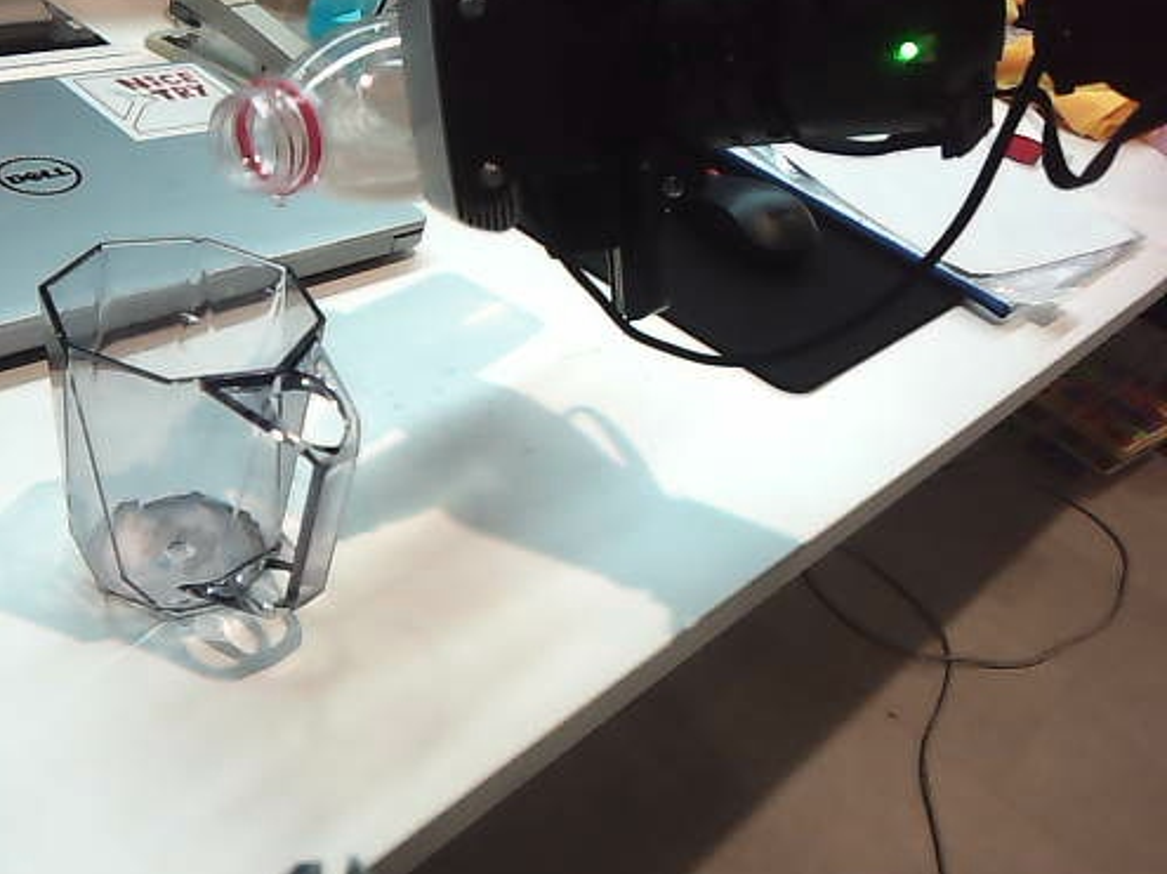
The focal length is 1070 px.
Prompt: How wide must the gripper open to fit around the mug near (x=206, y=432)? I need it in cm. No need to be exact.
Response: My estimate is 9 cm.

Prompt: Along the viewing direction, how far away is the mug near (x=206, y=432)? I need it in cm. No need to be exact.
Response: About 30 cm from the camera.

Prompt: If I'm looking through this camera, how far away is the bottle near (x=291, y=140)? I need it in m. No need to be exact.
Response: It's about 0.33 m away.

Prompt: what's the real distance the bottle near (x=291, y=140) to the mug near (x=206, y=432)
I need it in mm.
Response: approx 99 mm

